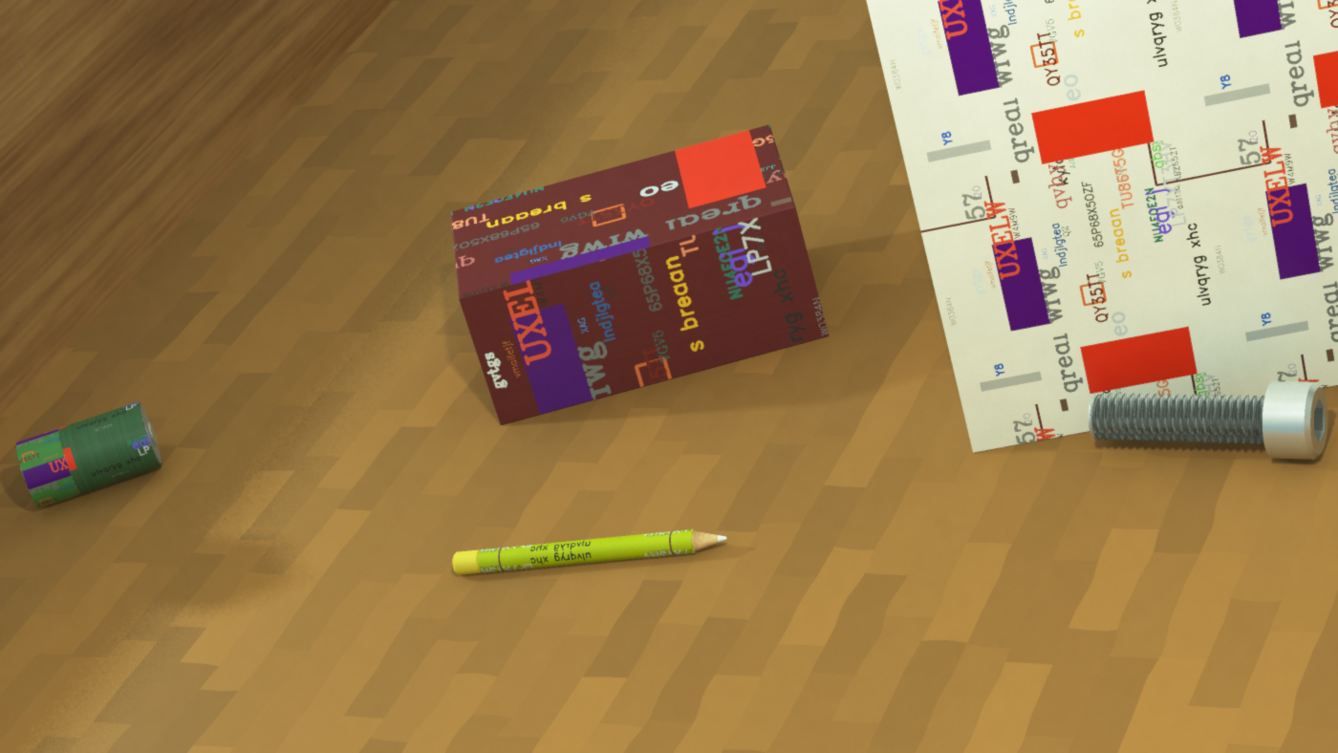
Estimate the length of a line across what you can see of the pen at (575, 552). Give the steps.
True span ≈ 12.0 cm
Edges: (453, 564), (727, 538)
Span in pixels = √((727 - 453)² + (564 - 538)²) = 275 px
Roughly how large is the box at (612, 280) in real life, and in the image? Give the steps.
True span ≈ 15.6 cm
Edges: (467, 320), (801, 229)
Span in pixels = √((801 - 467)² + (320 - 229)²) = 346 px
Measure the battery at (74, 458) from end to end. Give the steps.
True span ≈ 6.4 cm
Edges: (23, 476), (153, 432)
Span in pixels = √((153 - 23)² + (476 - 432)²) = 137 px
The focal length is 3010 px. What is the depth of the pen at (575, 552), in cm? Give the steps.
Distance from the camera = focal length × true span / span in pixels = 3010 × 12.0 / 275 = 131.3 cm
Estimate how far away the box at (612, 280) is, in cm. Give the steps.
Distance from the camera = focal length × true span / span in pixels = 3010 × 15.6 / 346 = 135.7 cm
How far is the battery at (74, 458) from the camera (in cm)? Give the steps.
Distance from the camera = focal length × true span / span in pixels = 3010 × 6.4 / 137 = 140.6 cm
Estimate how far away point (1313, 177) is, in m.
1.195
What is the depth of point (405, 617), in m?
1.272
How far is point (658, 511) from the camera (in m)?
1.293
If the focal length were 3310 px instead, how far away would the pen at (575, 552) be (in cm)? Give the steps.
Distance from the camera = focal length × true span / span in pixels = 3310 × 12.0 / 275 = 144.4 cm
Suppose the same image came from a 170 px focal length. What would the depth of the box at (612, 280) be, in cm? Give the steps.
Distance from the camera = focal length × true span / span in pixels = 170 × 15.6 / 346 = 7.7 cm
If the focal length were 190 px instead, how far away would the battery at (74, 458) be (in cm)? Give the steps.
Distance from the camera = focal length × true span / span in pixels = 190 × 6.4 / 137 = 8.9 cm
